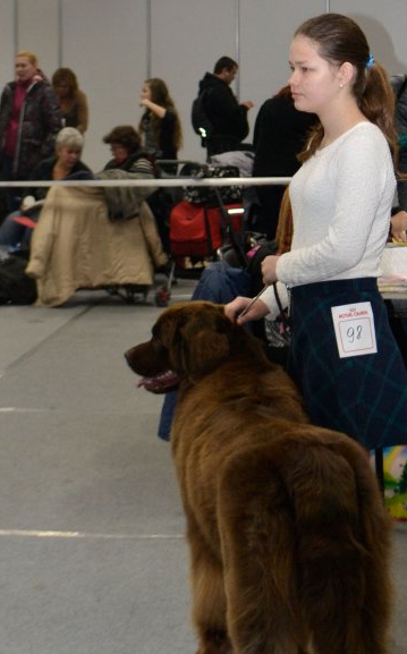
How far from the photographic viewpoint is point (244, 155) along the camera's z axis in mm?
9265

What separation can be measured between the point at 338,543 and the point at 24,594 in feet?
4.84

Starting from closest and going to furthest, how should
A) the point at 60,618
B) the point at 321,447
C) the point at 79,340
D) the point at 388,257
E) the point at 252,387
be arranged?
the point at 321,447 < the point at 252,387 < the point at 60,618 < the point at 388,257 < the point at 79,340

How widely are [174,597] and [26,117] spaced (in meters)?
7.09

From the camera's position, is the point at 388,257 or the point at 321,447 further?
the point at 388,257

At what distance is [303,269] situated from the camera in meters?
2.59

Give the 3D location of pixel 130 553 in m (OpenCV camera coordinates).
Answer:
(-0.21, 0.67, 3.58)

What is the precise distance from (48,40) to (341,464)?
40.9 feet

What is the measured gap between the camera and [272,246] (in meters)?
4.03

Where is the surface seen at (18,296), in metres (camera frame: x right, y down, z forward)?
(-1.30, -0.22, 8.67)

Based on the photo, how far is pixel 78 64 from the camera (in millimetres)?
13936

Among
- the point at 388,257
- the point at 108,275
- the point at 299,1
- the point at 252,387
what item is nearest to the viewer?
the point at 252,387

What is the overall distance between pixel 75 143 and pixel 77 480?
15.8ft

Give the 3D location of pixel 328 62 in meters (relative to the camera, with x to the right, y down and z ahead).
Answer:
(0.27, -0.56, 2.62)

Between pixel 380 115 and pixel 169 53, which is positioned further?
pixel 169 53

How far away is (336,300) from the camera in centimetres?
267

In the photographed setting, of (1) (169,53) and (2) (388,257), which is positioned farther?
(1) (169,53)

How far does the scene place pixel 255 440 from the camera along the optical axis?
216cm

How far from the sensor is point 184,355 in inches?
102

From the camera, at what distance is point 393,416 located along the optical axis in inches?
109

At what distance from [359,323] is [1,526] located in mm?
1663

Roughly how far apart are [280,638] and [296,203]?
40.3 inches

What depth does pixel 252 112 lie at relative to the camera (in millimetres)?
13613
